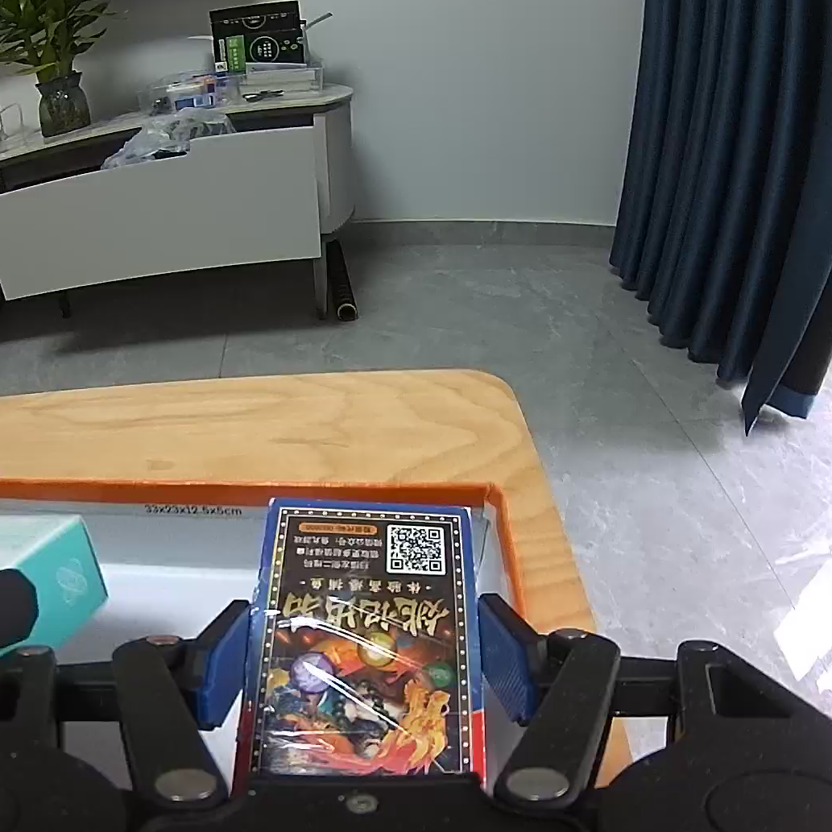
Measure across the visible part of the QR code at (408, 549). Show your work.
Real span ≈ 1.4 cm
Opposite edges: (387, 549), (444, 549)
Apparent span = 444 - 387 = 57 px
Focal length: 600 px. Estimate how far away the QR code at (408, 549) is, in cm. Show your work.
Distance from the camera = focal length × real span / apparent span = 600 × 1.4 / 57 = 14.7 cm
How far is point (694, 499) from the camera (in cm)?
78.9
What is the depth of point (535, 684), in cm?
9.5
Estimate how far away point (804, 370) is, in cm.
79.8
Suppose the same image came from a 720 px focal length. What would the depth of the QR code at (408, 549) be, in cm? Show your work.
Distance from the camera = focal length × real span / apparent span = 720 × 1.4 / 57 = 17.7 cm
